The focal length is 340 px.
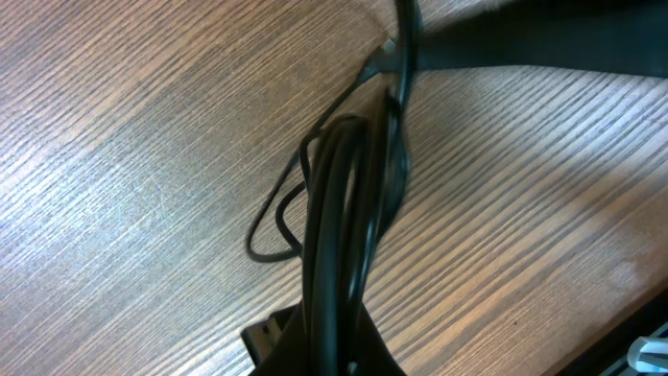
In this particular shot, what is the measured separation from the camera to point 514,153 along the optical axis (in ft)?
0.75

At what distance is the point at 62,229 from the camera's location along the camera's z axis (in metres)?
0.19

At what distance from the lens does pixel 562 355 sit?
276mm

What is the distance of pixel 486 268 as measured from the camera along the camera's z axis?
244mm

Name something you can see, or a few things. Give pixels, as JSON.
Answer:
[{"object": "cords", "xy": [339, 210]}]

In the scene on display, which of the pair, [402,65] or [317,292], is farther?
[402,65]

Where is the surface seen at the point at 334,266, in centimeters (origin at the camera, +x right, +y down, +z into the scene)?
(0.0, 1.6, 6.8)

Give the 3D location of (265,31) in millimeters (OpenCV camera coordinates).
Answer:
(-38, -87, 186)

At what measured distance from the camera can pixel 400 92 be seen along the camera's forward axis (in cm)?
20.6

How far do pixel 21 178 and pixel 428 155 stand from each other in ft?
0.76

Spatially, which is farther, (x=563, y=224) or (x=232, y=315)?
(x=563, y=224)

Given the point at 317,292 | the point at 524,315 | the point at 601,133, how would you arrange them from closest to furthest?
1. the point at 317,292
2. the point at 601,133
3. the point at 524,315

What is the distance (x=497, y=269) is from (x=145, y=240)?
237mm

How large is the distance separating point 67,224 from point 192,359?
0.11 m

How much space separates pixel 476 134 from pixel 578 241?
0.12 meters

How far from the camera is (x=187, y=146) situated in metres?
0.19

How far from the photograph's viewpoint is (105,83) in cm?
17.8

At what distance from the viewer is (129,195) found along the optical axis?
0.19m
